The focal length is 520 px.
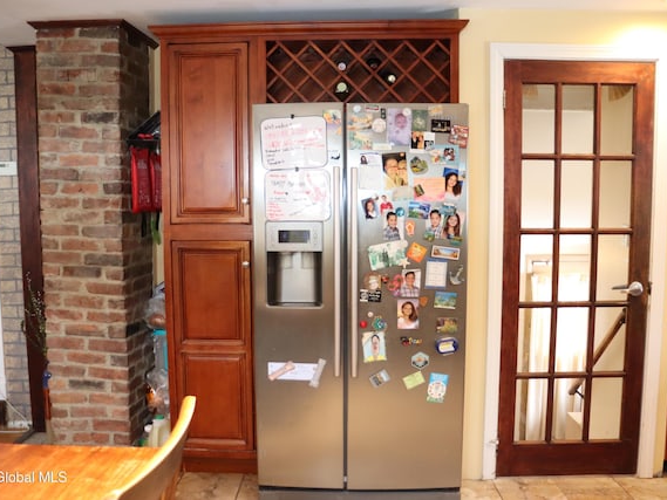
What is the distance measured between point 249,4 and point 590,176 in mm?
1842

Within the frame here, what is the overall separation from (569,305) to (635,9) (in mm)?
1457

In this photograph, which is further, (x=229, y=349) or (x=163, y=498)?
(x=229, y=349)

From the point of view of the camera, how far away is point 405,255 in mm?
2312

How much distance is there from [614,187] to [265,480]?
2229 millimetres

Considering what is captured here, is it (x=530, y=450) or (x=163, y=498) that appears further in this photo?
(x=530, y=450)

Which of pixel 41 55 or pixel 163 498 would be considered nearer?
pixel 163 498

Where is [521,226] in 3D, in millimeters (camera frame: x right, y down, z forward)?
(931, -116, 2628)

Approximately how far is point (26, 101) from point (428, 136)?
2.45 m

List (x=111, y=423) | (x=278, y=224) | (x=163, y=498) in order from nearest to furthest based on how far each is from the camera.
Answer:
(x=163, y=498)
(x=278, y=224)
(x=111, y=423)

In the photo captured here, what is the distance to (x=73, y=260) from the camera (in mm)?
2706

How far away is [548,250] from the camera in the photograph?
2.65 metres

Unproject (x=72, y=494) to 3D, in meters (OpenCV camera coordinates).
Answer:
(-0.58, 0.54, 1.14)

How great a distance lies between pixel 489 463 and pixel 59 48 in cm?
303

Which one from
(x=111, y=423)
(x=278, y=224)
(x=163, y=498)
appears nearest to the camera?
(x=163, y=498)

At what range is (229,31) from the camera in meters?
2.46

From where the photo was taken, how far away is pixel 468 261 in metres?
2.58

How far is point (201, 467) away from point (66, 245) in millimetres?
1371

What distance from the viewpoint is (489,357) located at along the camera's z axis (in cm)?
263

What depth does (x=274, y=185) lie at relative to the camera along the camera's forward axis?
7.57 feet

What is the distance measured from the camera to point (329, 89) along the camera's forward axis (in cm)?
268

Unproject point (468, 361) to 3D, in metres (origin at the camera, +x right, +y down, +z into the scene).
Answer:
(0.68, 0.56, 2.67)

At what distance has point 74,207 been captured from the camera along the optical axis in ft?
8.80
